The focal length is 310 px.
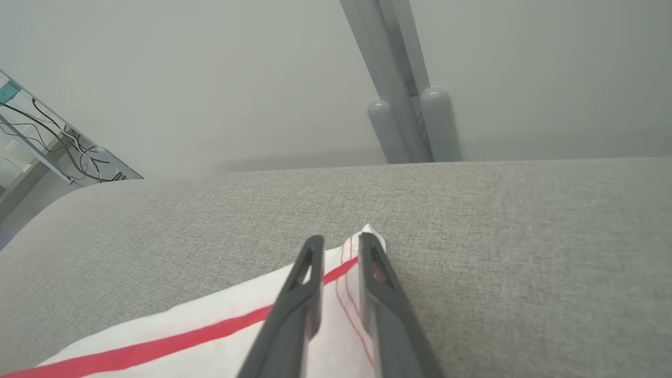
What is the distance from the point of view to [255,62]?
47.5 centimetres

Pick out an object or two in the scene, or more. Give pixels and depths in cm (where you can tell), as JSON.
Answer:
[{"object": "garment", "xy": [185, 356]}, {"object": "grey metal post", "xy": [401, 108], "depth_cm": 44.2}]

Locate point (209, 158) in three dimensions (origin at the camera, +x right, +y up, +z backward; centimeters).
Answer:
(-31.2, 7.4, -77.5)

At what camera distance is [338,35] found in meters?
0.392

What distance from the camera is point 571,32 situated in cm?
30.1

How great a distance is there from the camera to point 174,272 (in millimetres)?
186

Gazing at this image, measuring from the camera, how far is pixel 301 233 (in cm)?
16.4

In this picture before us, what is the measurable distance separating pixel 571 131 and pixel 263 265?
1.331 ft

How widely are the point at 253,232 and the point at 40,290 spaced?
0.218 m

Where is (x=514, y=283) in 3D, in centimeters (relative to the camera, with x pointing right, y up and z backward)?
(6.1, -3.3, -10.4)

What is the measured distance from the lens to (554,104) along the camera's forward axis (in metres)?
0.363

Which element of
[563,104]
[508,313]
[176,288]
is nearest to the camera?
[508,313]

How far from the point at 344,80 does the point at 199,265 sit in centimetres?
33.9

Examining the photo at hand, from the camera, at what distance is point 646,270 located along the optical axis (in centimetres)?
9.1

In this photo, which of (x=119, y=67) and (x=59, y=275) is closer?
(x=59, y=275)

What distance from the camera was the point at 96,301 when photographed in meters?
0.199

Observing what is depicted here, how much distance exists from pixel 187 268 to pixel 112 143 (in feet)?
2.977

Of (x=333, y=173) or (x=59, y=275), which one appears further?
(x=59, y=275)
